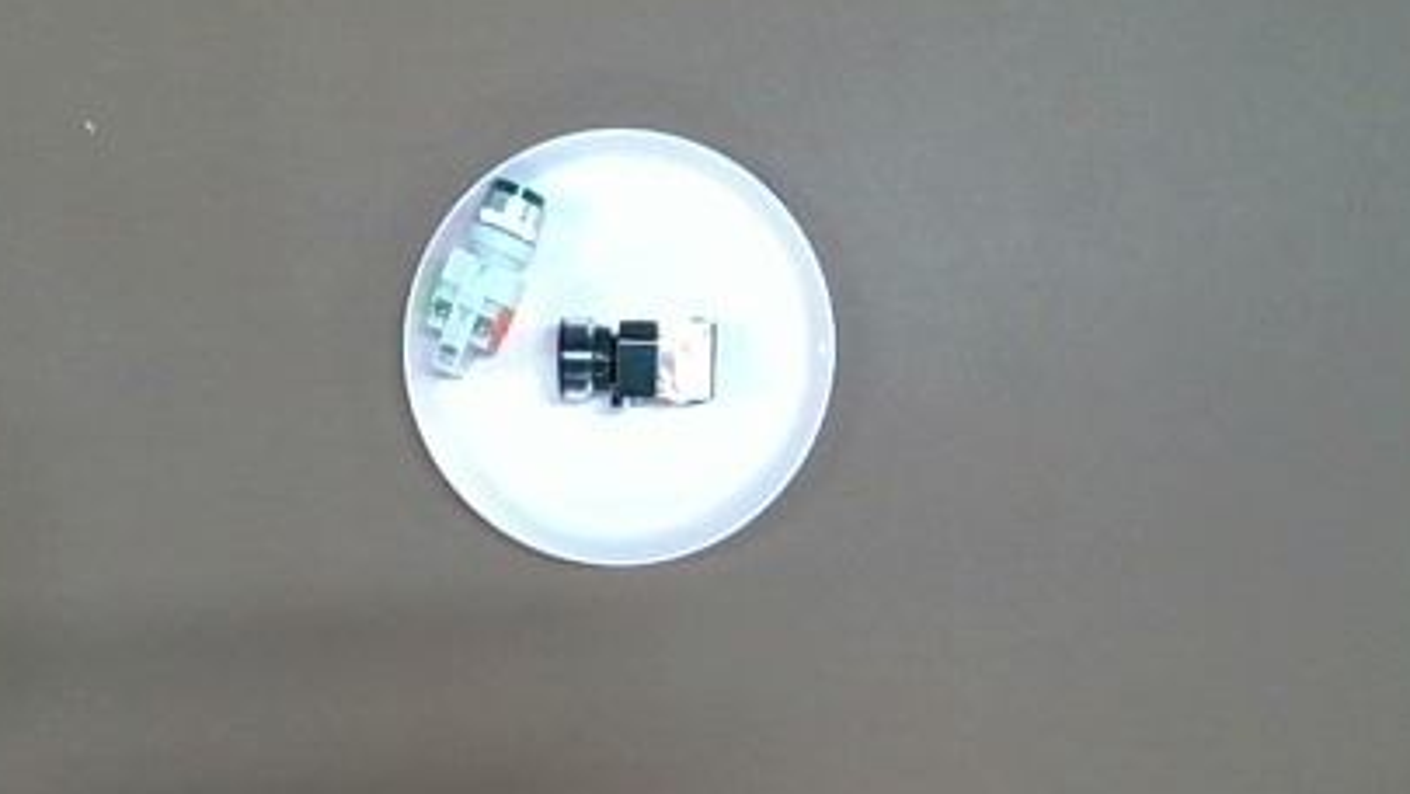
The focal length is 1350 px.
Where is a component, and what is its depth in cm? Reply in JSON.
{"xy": [485, 276], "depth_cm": 55.6}
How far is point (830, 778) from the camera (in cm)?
61.9
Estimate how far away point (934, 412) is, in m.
0.59
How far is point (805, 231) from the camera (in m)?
0.59
